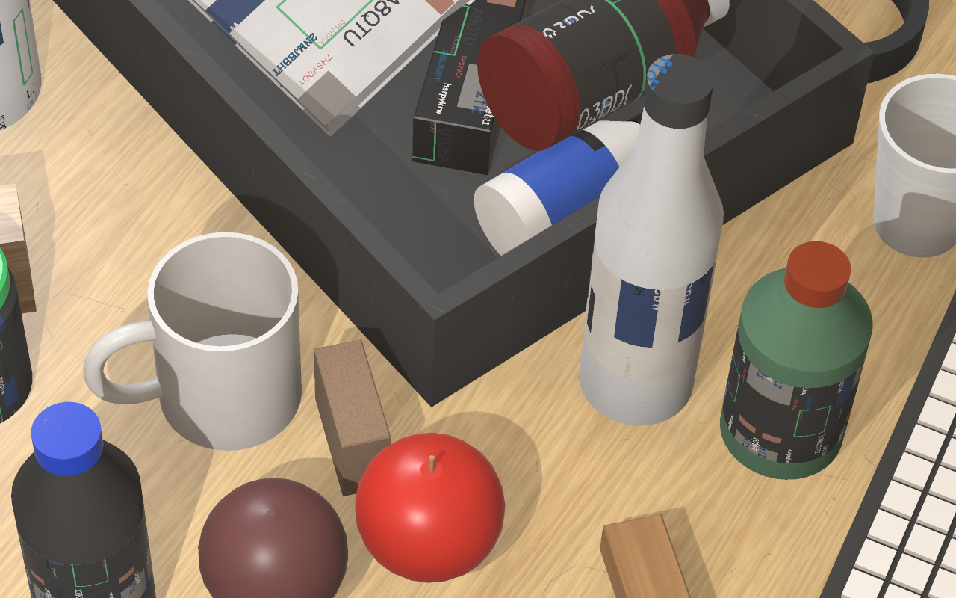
front-most of the bottle at <654, 256>, the surface at <738, 217>: The bottle at <654, 256>
the surface at <328, 107> z-depth: 5 ft
distance from camera to the cup at <910, 182>: 4 ft
sensor-to-surface at <169, 256> distance: 4 ft
depth reading for the ball at <272, 543>: 4 ft
camera range to the surface at <829, 410>: 4 ft
